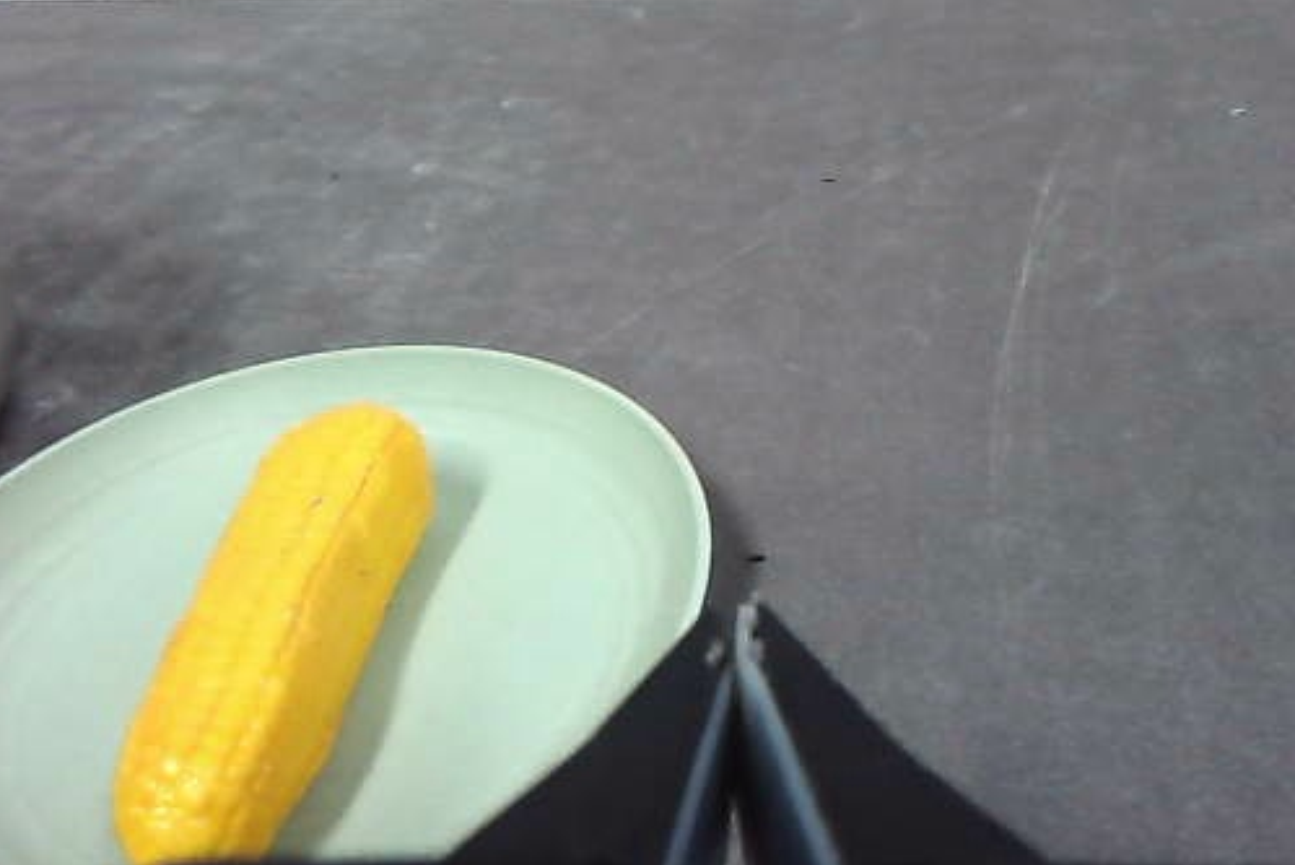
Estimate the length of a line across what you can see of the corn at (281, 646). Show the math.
Real size ≈ 3.9 cm
Edge pixels: (191, 605), (356, 680)
Size in pixels = √((356 − 191)² + (680 − 605)²) = 181 px
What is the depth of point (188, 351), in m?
0.41
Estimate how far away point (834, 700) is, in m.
0.11
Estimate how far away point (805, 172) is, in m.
0.52
